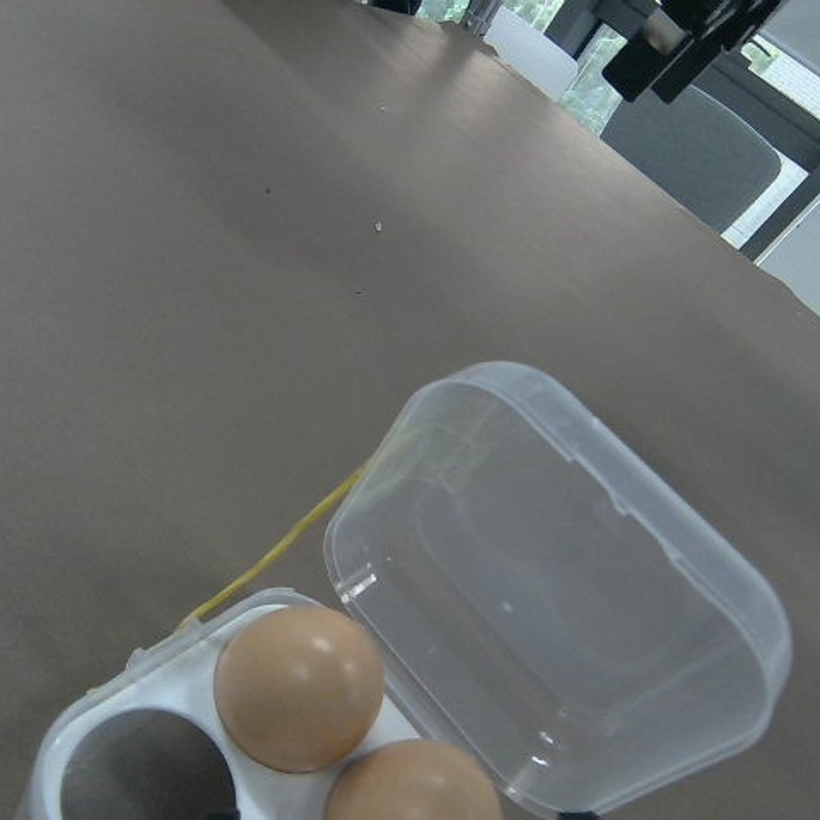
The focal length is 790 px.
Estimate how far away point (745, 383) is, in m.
0.686
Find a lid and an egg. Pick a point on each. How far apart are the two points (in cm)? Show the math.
Lid: at (576, 632), depth ~ 21.5 cm
Egg: at (299, 679), depth ~ 19.4 cm
Gap across the image ~ 7.4 cm
Depth gap = 21.5 - 19.4 = 2.1 cm
Total distance = sqrt(gap across the image**2 + depth gap**2) = sqrt(7.4**2 + 2.1**2) = 7.7 cm
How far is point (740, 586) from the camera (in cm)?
17.0
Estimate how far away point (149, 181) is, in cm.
43.7
